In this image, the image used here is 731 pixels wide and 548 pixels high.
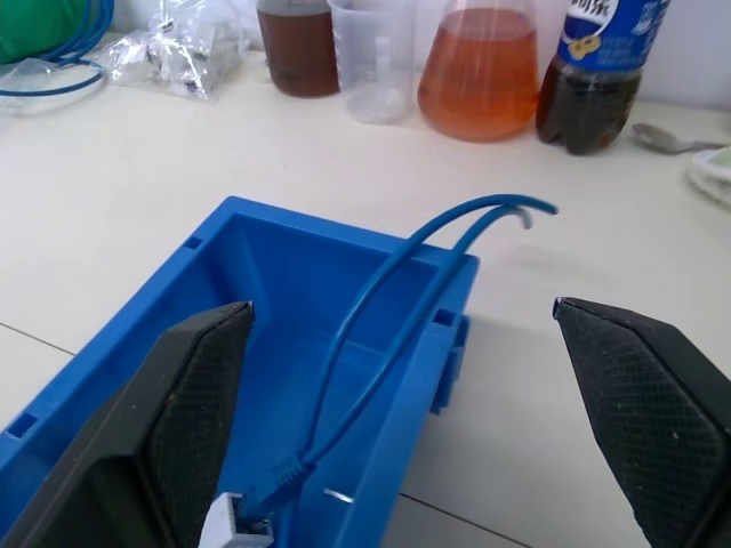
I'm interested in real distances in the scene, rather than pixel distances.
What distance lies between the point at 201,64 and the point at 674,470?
530mm

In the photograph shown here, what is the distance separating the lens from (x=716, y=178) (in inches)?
12.65

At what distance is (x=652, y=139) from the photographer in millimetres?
386

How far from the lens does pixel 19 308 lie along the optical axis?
0.953 ft

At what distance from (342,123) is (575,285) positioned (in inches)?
10.64

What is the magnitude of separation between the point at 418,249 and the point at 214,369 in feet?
0.403

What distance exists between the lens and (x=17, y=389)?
0.251m

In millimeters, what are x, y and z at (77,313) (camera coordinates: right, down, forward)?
(-180, 26, 286)

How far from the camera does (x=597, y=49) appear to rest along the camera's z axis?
0.320 metres

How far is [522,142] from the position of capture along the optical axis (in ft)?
1.301

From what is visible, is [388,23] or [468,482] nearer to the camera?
[468,482]

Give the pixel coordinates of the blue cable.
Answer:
[363,298]

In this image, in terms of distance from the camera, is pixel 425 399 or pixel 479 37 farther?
pixel 479 37

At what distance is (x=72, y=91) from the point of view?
1.684ft

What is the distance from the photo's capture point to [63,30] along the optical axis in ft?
1.855

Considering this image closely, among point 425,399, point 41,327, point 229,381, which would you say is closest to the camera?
point 229,381

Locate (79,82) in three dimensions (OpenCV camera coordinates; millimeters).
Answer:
(-323, -221, 517)

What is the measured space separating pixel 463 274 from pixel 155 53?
1.583ft
